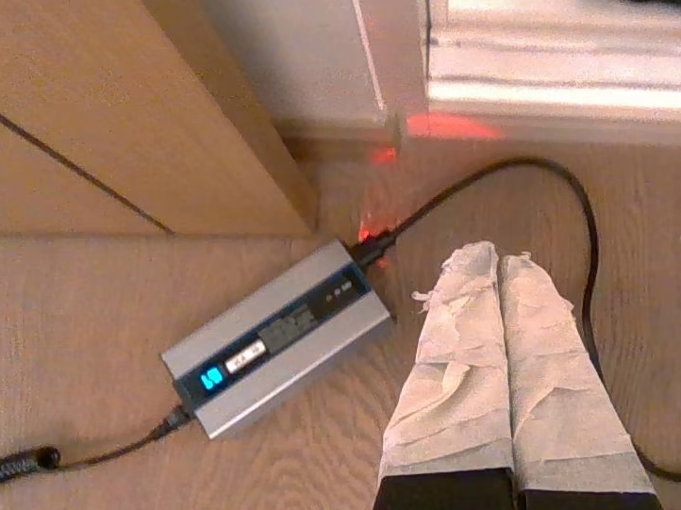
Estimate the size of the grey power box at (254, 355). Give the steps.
True span ≈ 21.1 cm
Edges: (184, 403), (367, 281)
Apparent span = sqrt((367 - 184)^2 + (403 - 281)^2) = 220 px
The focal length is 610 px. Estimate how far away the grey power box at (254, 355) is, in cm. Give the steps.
Distance = focal length * true span / apparent span = 610 * 21.1 / 220 = 58.5 cm
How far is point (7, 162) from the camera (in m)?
0.472
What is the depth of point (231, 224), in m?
0.621
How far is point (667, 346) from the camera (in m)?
0.641
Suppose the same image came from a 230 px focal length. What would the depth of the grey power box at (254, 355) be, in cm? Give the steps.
Distance = focal length * true span / apparent span = 230 * 21.1 / 220 = 22.1 cm
